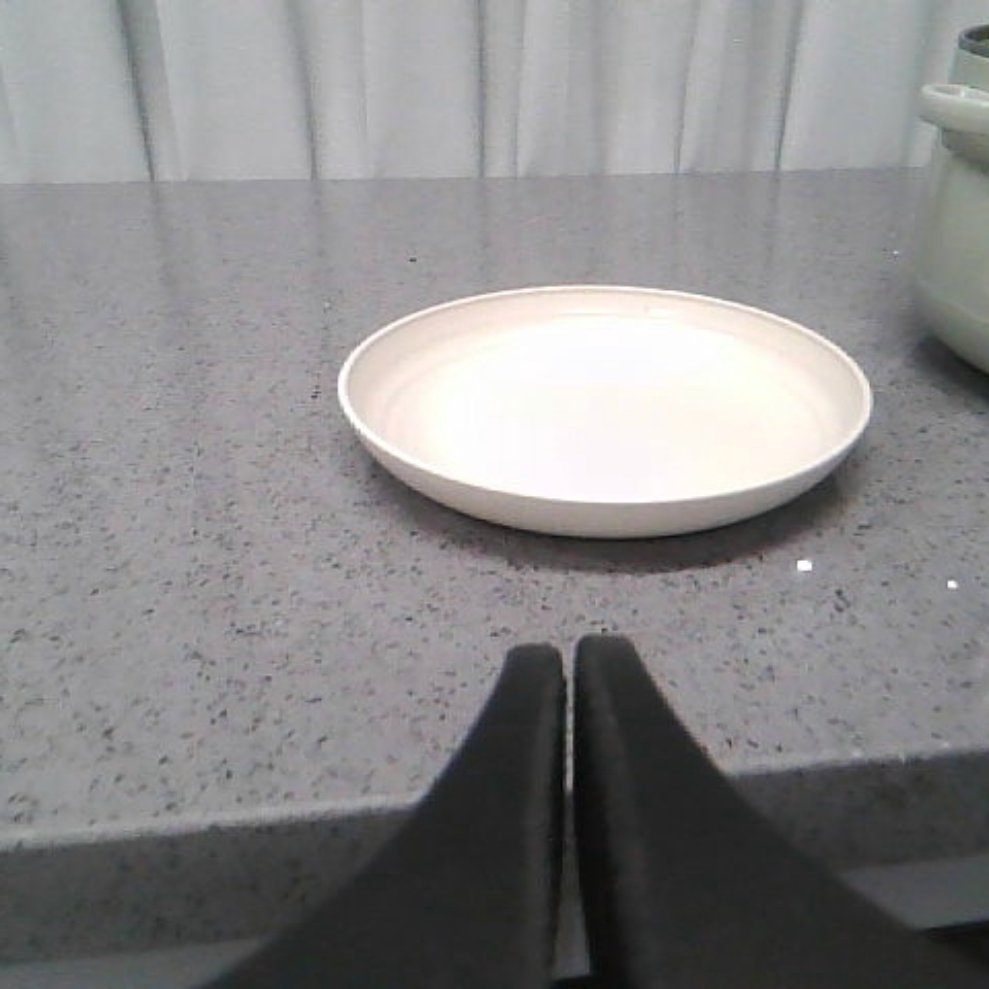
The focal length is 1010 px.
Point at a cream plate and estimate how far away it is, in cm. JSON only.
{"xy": [565, 411], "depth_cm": 40.1}
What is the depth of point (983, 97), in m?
0.374
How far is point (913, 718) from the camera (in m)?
0.259
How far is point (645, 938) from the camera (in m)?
0.063
